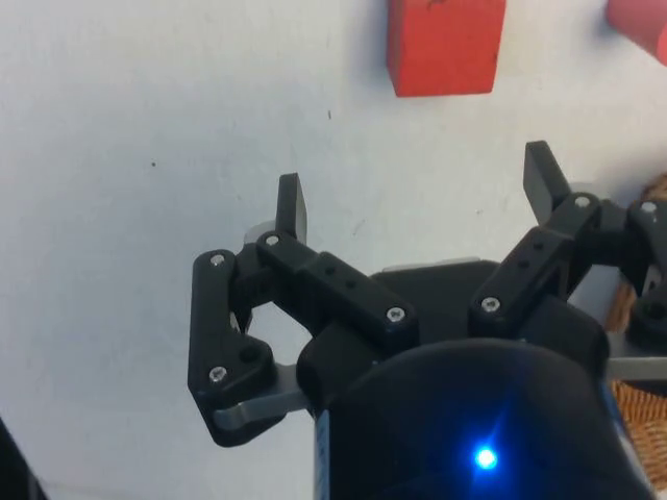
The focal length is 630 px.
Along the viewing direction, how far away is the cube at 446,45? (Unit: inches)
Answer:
12.2in, roughly.
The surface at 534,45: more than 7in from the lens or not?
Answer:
yes
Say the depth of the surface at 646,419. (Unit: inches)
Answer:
The camera is 21.5in from the surface at 646,419.
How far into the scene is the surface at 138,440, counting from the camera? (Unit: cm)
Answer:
About 55.1cm.
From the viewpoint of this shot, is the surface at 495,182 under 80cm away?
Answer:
yes
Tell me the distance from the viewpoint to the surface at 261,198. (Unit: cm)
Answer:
Close to 41.4cm.
